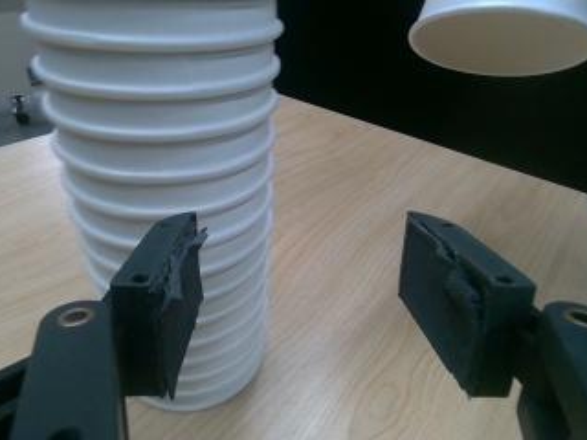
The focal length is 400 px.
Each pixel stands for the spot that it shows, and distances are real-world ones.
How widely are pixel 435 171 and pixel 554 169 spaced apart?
332 millimetres

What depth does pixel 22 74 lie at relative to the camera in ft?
4.251

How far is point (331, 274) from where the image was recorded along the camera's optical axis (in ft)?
1.000

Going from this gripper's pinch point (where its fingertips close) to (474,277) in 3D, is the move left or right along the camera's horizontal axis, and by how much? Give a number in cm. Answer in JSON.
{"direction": "right", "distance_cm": 3.5}

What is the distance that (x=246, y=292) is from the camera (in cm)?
18.1

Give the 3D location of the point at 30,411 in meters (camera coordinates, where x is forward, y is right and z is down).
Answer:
(0.047, -0.033, 0.024)

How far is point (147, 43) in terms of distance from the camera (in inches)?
4.14

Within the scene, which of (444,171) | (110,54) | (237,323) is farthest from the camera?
(444,171)

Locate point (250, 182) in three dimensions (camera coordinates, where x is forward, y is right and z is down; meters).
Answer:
(0.151, -0.017, -0.014)

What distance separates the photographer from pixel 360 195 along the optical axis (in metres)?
0.404

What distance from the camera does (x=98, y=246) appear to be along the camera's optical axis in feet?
0.488

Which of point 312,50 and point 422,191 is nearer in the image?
point 422,191

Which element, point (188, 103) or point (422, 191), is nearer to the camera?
point (188, 103)

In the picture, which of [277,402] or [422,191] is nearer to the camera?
[277,402]

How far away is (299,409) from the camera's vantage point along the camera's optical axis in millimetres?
215

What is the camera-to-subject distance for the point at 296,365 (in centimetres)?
23.7

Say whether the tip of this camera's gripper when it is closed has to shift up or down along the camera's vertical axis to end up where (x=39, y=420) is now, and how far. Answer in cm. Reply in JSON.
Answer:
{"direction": "down", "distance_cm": 1.7}

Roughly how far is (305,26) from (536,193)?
974 mm

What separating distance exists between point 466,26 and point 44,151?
1.391 feet

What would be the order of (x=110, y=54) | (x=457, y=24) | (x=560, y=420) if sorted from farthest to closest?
(x=457, y=24)
(x=110, y=54)
(x=560, y=420)

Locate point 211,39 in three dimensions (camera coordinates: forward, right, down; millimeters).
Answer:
(112, -23, -52)

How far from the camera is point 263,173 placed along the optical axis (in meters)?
0.159

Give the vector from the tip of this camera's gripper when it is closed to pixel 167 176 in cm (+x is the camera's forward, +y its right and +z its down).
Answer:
(1.3, -4.1, -2.2)

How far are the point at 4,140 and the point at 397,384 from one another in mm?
2045

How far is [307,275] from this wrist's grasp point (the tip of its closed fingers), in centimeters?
19.0

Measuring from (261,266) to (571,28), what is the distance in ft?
0.593

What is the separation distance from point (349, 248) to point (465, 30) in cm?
17.4
